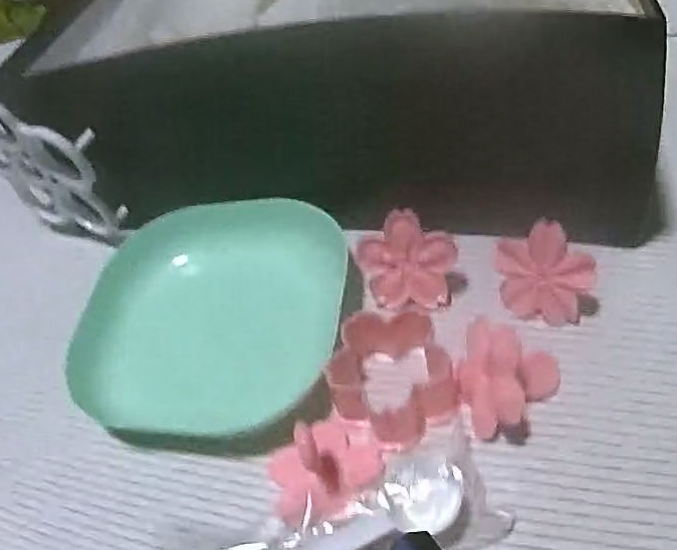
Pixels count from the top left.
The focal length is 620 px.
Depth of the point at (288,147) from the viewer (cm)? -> Depth: 27.5 centimetres.
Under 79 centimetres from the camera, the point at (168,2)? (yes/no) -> yes
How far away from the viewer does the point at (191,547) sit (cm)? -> The camera is 21.6 centimetres from the point at (191,547).
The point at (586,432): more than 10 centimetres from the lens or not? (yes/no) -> yes
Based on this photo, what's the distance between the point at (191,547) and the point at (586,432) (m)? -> Looks like 0.158 metres.
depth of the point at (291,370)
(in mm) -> It's roughly 260 millimetres from the lens.
